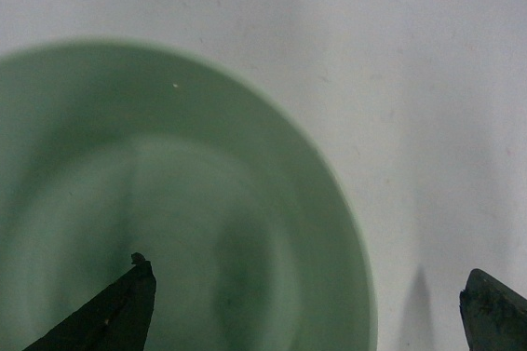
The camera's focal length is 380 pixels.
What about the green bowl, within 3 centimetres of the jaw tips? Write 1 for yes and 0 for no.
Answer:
0
